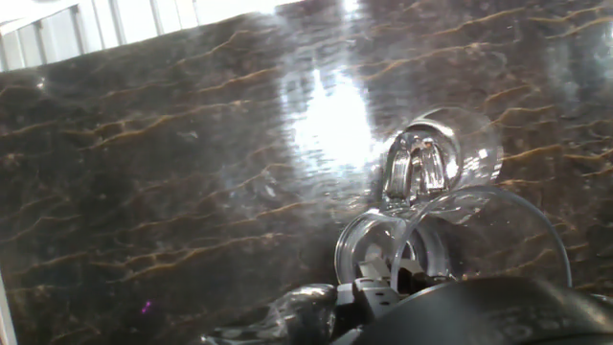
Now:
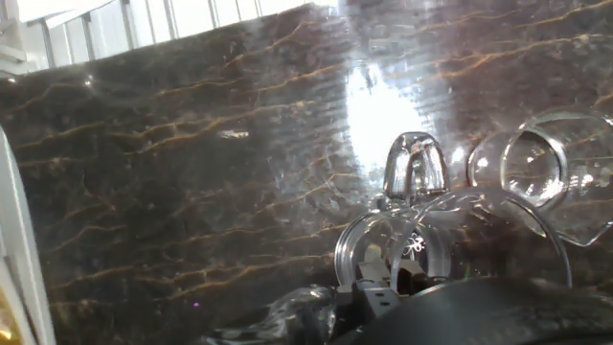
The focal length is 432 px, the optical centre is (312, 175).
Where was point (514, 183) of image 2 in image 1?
hidden
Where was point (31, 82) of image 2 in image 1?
out of view
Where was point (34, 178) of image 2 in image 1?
out of view
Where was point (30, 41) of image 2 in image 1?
out of view
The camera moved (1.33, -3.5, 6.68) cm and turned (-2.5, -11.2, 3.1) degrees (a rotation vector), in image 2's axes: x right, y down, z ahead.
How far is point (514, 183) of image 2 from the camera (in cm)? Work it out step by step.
Same point in image 1: hidden, so can't triangulate
Depth by eye: about 36.2 cm
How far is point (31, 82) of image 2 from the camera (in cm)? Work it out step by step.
Same point in image 1: out of view, so can't triangulate
Depth by eye: about 47.2 cm
